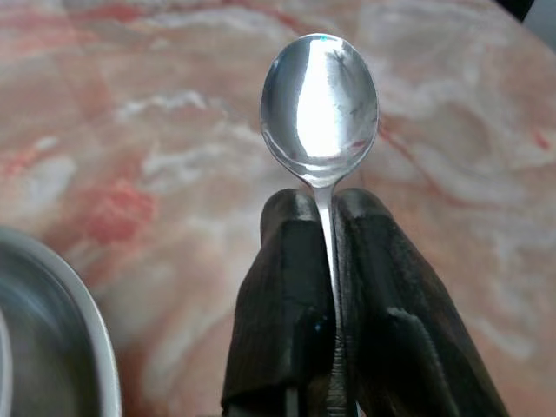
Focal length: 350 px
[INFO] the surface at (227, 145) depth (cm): 22.1
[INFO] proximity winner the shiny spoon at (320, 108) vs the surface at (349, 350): surface at (349, 350)
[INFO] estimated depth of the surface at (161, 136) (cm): 22.8
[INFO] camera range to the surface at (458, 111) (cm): 24.3
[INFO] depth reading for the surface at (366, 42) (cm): 31.6
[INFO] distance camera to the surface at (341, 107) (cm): 11.6
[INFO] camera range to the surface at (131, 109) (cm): 25.0
